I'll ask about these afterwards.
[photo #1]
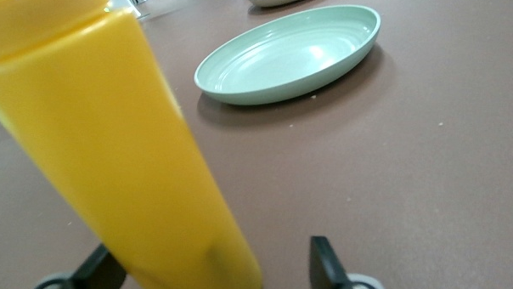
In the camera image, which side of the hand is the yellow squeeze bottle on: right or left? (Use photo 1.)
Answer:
left
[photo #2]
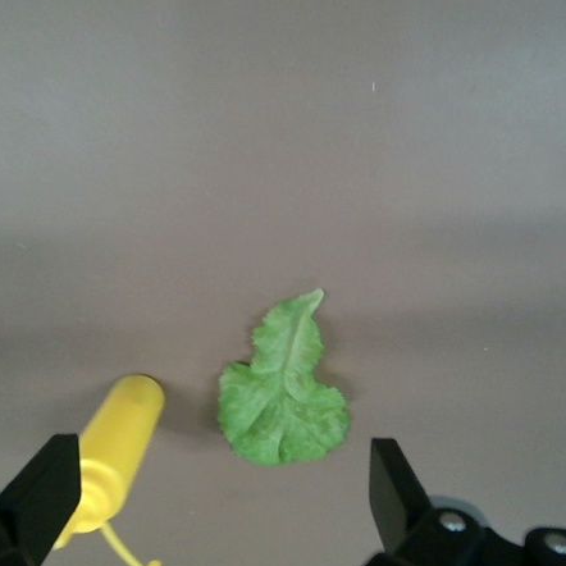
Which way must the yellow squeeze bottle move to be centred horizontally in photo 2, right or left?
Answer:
right
